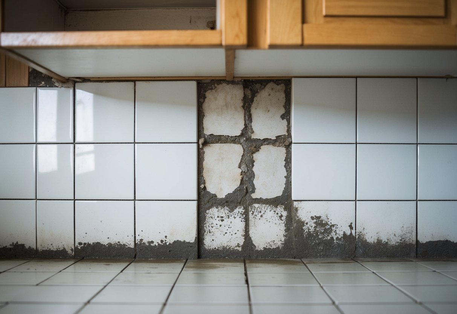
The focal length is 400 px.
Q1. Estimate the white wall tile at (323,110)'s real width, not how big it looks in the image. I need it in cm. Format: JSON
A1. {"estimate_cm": 14.9}

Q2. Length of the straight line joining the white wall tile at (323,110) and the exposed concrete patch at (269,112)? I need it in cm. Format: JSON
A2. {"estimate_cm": 12.6}

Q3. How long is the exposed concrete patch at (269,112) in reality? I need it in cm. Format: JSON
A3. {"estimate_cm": 13.1}

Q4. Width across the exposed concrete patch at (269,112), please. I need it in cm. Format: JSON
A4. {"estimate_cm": 7.6}

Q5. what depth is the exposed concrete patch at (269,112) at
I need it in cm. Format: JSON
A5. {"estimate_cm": 94.6}

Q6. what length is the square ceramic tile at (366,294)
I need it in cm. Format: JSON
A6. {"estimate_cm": 16.1}

